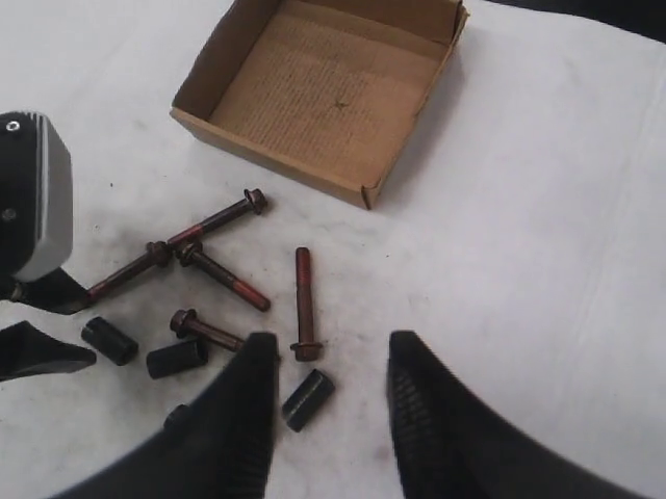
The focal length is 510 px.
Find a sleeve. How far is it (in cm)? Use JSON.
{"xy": [307, 400], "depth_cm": 30.5}
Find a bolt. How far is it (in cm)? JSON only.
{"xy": [303, 303], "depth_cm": 32.8}
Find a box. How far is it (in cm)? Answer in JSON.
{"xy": [272, 156], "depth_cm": 33.3}
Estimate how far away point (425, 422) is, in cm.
8.6
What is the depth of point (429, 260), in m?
0.33
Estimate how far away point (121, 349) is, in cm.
33.2
